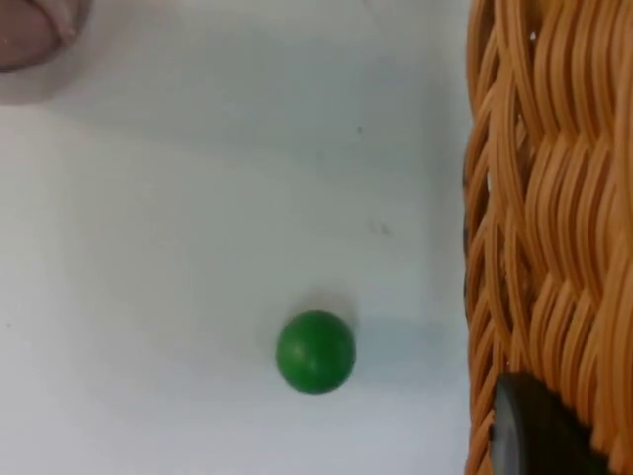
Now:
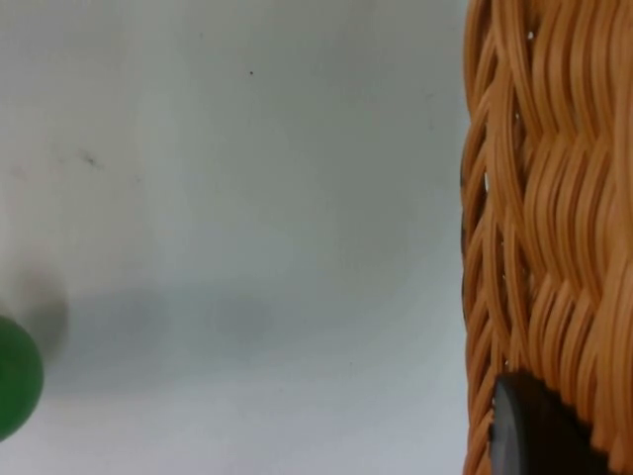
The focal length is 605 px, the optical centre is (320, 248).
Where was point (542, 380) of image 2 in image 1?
on the gripper
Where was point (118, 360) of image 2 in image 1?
[380, 363]
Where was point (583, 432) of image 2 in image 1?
on the gripper
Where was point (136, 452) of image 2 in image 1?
[382, 432]
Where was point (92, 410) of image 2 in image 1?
[361, 394]
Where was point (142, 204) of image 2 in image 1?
[408, 262]
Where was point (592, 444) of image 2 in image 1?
on the gripper
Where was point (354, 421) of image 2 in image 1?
hidden
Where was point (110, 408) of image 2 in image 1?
[371, 395]
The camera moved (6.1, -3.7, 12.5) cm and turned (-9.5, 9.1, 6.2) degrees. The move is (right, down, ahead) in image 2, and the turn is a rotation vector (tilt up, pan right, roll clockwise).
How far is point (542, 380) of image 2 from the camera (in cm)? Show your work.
Same point in image 1: it moves with the camera, so can't triangulate
Depth ≈ 10.5 cm
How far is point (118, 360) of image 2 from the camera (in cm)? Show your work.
Same point in image 1: (380, 363)
Lens distortion: small
Corrected for the turn = (380, 363) rotated by (9.5, -9.1, -6.2) degrees = (290, 259)
Disparity in x = 290 - 118 = 172 px
Pixels from centre = 290 - 320 = -30 px
Depth = (focal length · move right - pixels from centre · move ahead) / disparity = (605 · 6.1 - (-30) · 12.5) / 172 = (3690.5 - (-375)) / 172 = 4065.5 / 172 = 23.6 cm
